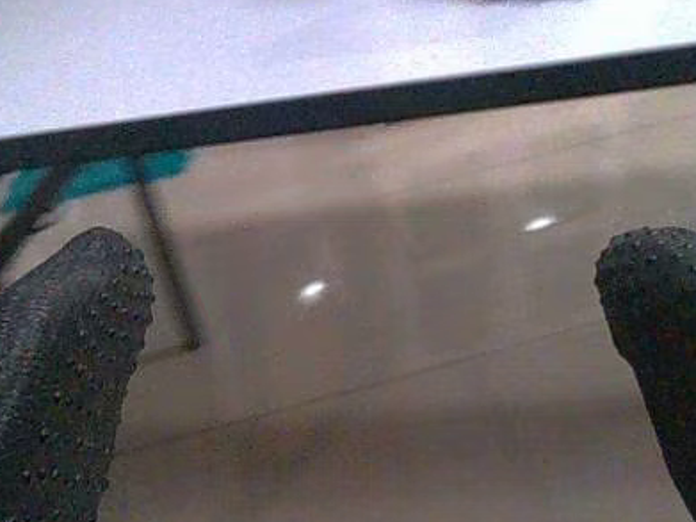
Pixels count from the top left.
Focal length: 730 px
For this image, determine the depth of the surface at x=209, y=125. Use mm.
338 millimetres
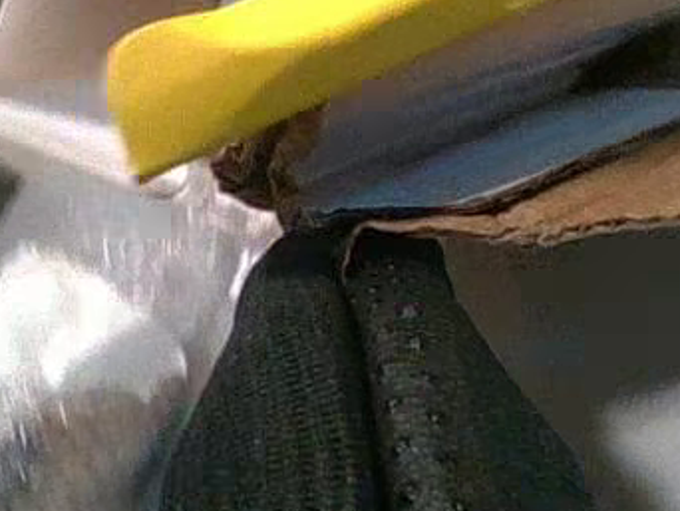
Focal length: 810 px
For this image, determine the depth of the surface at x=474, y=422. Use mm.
65 millimetres
